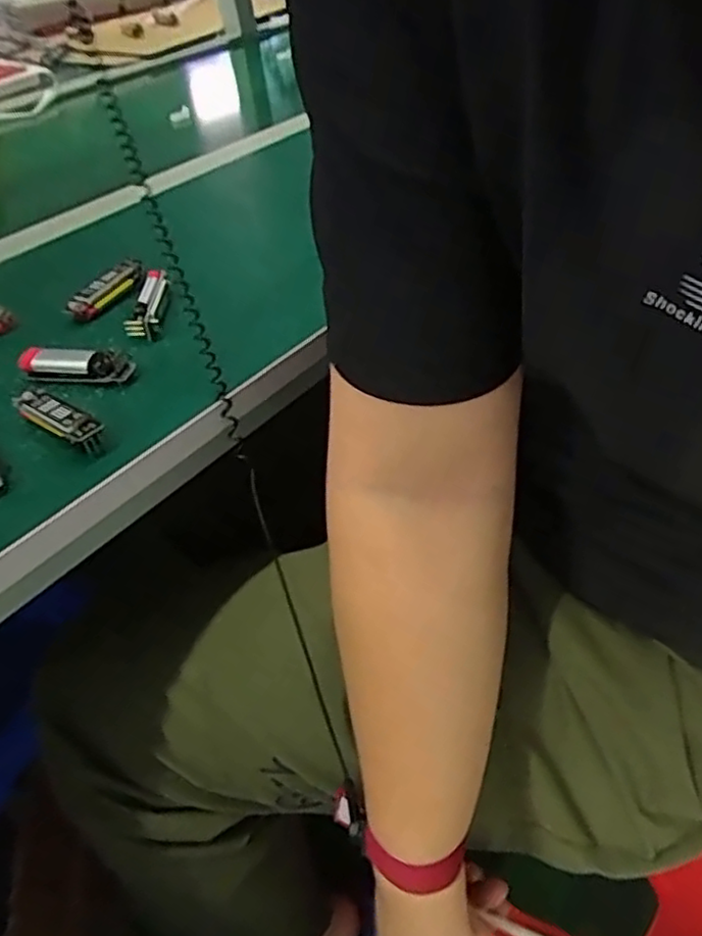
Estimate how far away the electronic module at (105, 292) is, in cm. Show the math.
Edge pixels: (70, 316), (142, 266)
Actual span ≈ 6.0 cm
Span in the image = √((142 - 70)² + (316 - 266)²) = 88 px
Focal length ≈ 690 px
Distance = focal length · actual span / span in the image = 690 · 6.0 / 88 = 47.0 cm
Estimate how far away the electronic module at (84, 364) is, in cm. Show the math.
Edge pixels: (17, 363), (136, 369)
Actual span ≈ 6.9 cm
Span in the image = √((136 - 17)² + (369 - 363)²) = 119 px
Distance = focal length · actual span / span in the image = 690 · 6.9 / 119 = 40.0 cm
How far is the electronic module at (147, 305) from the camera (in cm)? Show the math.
Edge pixels: (163, 270), (132, 339)
Actual span ≈ 4.9 cm
Span in the image = √((163 - 132)² + (339 - 270)²) = 76 px
Distance = focal length · actual span / span in the image = 690 · 4.9 / 76 = 44.5 cm
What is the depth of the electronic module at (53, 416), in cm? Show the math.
Edge pixels: (15, 397), (101, 440)
Actual span ≈ 5.1 cm
Span in the image = √((101 - 15)² + (440 - 397)²) = 96 px
Distance = focal length · actual span / span in the image = 690 · 5.1 / 96 = 36.7 cm
